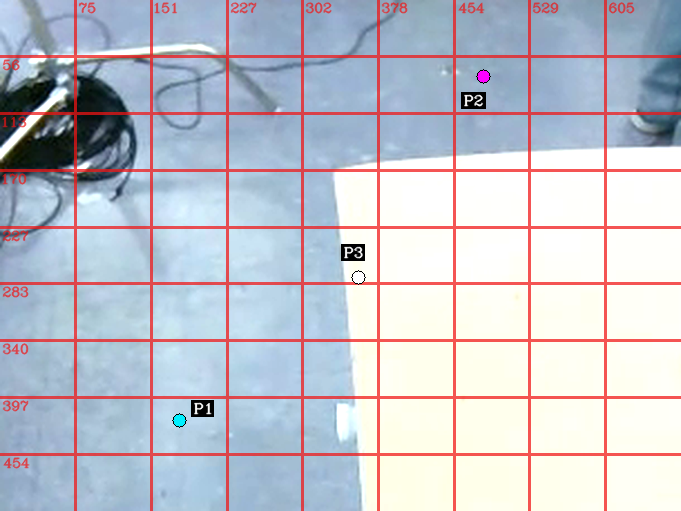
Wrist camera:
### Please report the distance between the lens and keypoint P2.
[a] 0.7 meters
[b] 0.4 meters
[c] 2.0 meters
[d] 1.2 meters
c

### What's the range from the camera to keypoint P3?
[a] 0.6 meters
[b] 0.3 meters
a

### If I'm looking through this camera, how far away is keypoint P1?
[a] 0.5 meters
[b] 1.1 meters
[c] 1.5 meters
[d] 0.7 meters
c

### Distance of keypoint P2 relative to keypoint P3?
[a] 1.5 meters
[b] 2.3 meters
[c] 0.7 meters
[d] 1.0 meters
a

